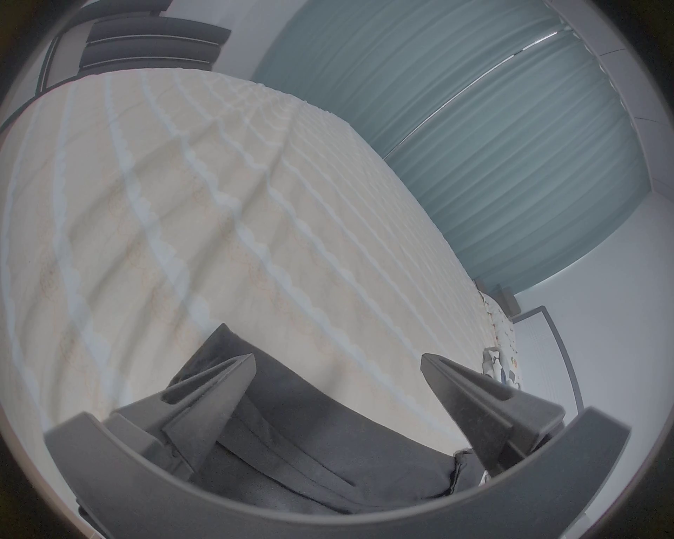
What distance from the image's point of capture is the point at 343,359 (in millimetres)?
174

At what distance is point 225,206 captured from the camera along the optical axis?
16.0cm

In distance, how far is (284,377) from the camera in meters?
0.125

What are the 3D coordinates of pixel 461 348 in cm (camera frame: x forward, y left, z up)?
(40.6, -33.4, -21.1)

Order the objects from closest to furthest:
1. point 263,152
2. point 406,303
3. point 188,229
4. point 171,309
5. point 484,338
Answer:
point 171,309 → point 188,229 → point 263,152 → point 406,303 → point 484,338

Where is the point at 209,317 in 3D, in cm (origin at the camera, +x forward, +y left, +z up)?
(11.4, 9.2, -3.5)

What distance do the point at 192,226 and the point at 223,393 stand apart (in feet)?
0.456

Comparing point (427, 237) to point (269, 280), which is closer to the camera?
point (269, 280)

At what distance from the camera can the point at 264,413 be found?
100mm

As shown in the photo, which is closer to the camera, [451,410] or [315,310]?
[451,410]

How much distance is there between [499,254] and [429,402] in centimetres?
159.8

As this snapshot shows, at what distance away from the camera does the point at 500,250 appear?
1183mm

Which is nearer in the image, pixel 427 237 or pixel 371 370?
pixel 371 370

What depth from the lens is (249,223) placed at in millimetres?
175

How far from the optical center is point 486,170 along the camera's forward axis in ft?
3.117

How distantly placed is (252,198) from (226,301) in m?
0.121

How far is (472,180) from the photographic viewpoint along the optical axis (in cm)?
103.3

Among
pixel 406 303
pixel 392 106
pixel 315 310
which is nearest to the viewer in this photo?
pixel 315 310

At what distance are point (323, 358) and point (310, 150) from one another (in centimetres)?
40.3

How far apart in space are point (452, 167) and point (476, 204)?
322 millimetres

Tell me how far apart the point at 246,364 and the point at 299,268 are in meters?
0.122

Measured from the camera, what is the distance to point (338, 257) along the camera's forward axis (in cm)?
24.6

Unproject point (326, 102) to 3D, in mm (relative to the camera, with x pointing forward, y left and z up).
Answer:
(1147, 81, 1351)
